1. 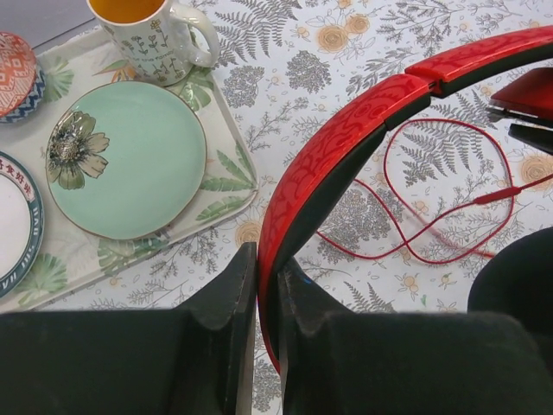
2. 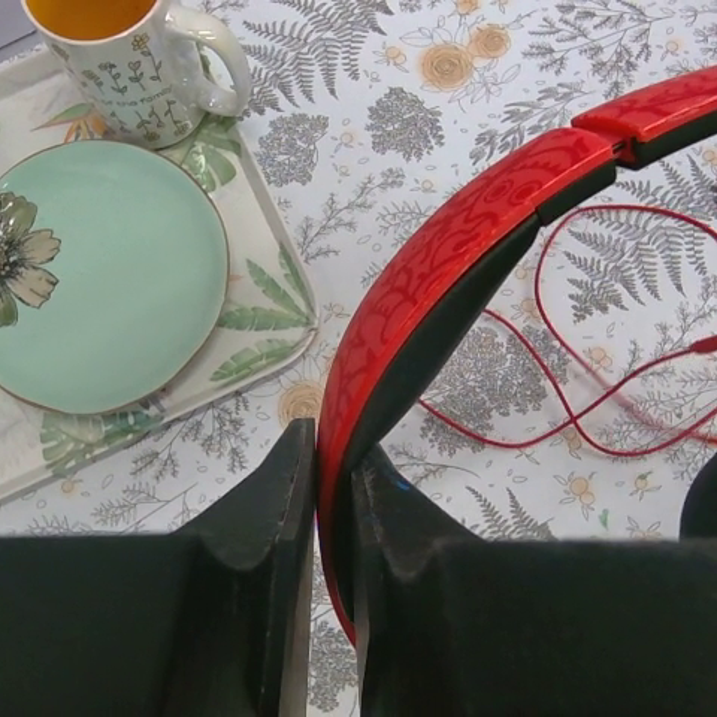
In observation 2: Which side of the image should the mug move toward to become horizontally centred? right
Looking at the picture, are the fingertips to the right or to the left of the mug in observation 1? right
